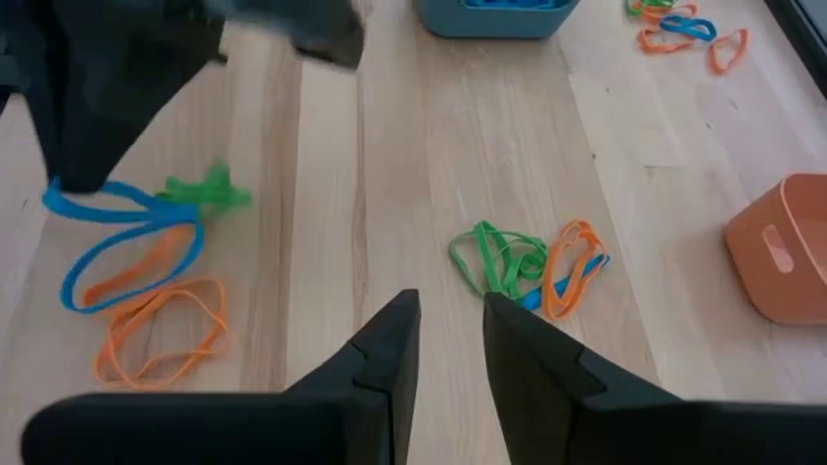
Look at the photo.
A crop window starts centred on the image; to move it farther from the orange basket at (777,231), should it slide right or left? left
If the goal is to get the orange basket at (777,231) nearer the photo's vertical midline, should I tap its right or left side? right
